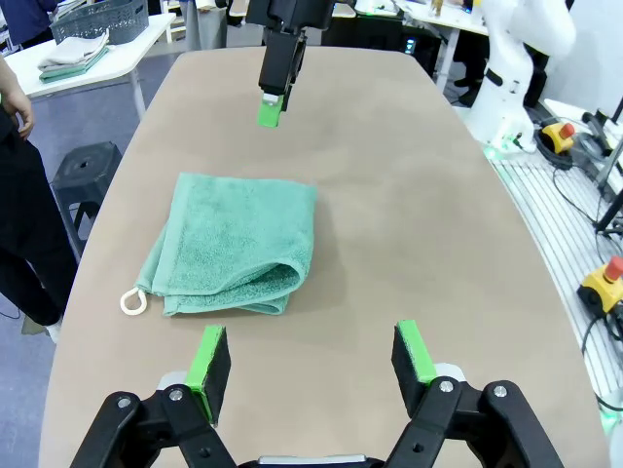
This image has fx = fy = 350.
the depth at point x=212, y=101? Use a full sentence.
From the viewpoint of this photo, point x=212, y=101 is 60.8cm away.
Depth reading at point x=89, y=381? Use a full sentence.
The z-distance from the camera to point x=89, y=381 is 28.3cm.
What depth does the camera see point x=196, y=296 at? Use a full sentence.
The distance from the camera to point x=196, y=296 comes out to 35.4cm.
